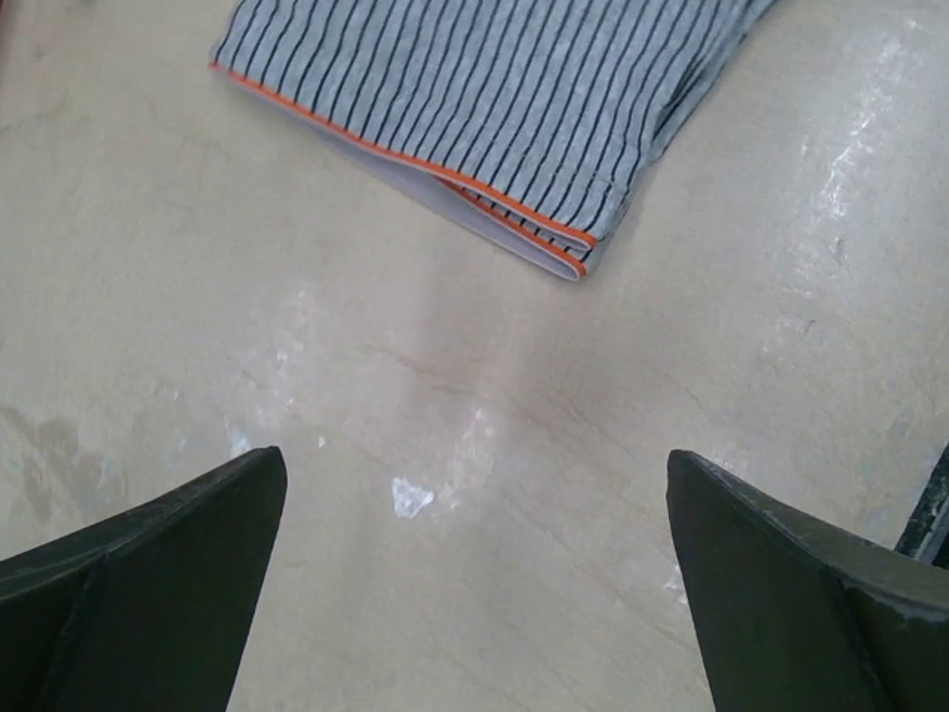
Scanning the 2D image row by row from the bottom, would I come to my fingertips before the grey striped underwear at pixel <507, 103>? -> Yes.
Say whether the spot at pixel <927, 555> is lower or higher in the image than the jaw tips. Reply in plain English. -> The spot at pixel <927, 555> is lower in the image.
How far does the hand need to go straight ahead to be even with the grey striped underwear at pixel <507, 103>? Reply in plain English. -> The along-axis distance from the fingertips to the grey striped underwear at pixel <507, 103> works out to 146 mm.
